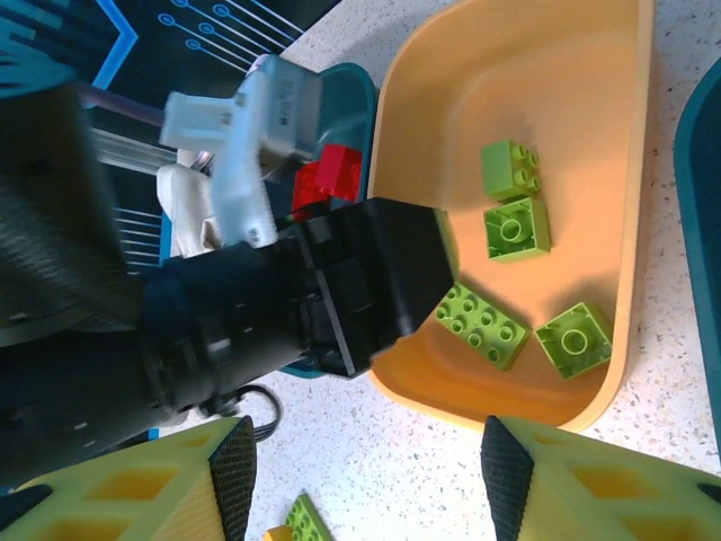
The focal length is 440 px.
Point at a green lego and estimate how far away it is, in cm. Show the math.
Location: (575, 338)
Endpoints: (550, 358), (608, 323)
Apparent size = √((608 − 550)² + (358 − 323)²) = 68 px
True size ≈ 3.5 cm
Distance = focal length × true size ÷ apparent size = 440 × 3.5 ÷ 68 = 22.6 cm
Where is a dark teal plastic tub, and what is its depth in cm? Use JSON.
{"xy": [696, 149], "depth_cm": 17.3}
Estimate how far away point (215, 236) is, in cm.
52.8
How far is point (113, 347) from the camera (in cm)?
13.6
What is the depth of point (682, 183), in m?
0.171
